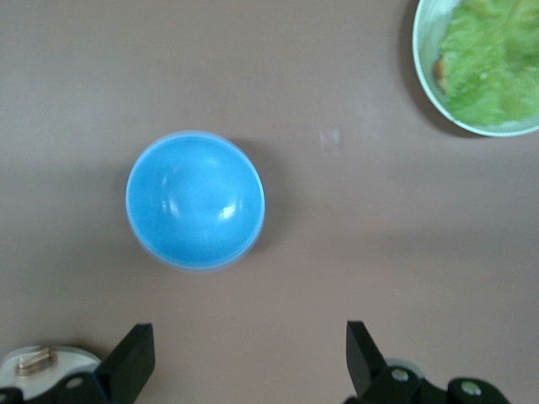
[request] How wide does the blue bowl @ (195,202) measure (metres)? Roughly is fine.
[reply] 0.14
